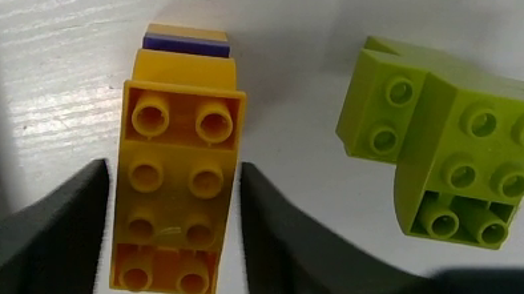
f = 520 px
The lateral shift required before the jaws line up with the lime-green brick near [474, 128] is 0.08 m to the right.
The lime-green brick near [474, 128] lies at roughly 0.14 m from the camera.
